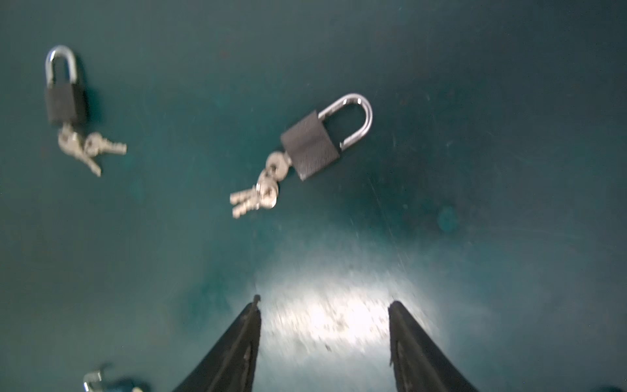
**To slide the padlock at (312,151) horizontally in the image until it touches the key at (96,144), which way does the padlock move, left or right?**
left

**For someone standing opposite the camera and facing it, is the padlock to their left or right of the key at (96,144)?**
left

